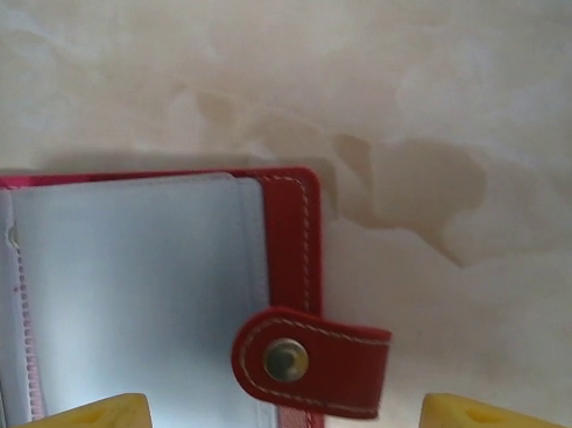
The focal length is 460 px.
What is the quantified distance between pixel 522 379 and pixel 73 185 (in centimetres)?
12.9

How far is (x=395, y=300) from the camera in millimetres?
119

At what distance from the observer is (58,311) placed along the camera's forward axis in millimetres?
120

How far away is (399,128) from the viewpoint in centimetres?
11.7

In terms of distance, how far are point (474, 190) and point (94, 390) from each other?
0.370 feet

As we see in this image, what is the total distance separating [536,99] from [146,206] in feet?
0.34

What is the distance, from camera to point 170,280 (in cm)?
11.8

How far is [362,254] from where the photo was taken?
11.9cm

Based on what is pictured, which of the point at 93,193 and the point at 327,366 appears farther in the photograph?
the point at 93,193

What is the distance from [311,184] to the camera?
0.12 metres

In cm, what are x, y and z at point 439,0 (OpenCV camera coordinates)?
(3.8, -5.2, 11.5)

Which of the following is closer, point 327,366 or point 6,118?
point 327,366

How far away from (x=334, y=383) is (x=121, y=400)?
4.6 centimetres

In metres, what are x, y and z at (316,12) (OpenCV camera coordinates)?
(0.008, -0.050, 0.117)

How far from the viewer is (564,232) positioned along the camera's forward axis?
0.380 ft

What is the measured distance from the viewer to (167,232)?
11.9 cm

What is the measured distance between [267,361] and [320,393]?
1.5cm

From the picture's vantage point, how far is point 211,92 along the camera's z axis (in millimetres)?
119

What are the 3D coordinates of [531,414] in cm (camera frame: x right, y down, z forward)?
(6.6, 5.4, 11.8)

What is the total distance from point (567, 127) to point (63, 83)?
0.424 feet
